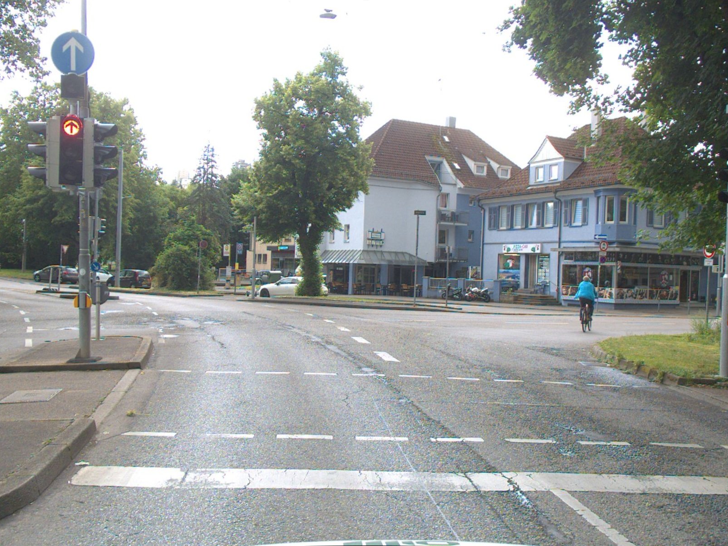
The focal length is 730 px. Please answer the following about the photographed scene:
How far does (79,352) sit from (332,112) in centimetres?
2563

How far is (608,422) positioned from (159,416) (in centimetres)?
470

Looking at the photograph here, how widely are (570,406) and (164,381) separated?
203 inches

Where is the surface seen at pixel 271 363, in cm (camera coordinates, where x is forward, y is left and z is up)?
(1164, 147, -137)

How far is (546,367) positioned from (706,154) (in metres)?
7.34

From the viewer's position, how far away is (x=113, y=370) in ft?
34.1

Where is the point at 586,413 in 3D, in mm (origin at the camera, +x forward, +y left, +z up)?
(8354, -2524, -1524)

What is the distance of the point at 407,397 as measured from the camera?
8.98 meters

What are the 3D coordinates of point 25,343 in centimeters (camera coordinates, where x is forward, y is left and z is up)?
(1427, 658, -130)

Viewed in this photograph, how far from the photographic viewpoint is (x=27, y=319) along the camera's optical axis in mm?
20294

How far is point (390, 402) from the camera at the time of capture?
849 centimetres

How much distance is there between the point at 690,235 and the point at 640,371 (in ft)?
13.2

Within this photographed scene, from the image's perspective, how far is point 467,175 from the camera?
62.2 m

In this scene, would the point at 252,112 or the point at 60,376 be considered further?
the point at 252,112

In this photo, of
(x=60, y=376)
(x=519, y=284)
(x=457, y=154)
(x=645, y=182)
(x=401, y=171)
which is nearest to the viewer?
(x=60, y=376)

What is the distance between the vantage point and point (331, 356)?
508 inches

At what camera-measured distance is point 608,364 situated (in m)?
13.7

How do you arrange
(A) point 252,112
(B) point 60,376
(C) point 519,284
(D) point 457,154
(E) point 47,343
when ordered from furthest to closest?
(D) point 457,154 > (C) point 519,284 > (A) point 252,112 > (E) point 47,343 > (B) point 60,376

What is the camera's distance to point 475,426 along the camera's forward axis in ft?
24.2

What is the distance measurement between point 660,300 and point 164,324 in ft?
116

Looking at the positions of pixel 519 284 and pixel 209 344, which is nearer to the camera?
pixel 209 344

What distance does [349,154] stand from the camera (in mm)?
34635

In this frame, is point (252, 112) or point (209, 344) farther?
point (252, 112)
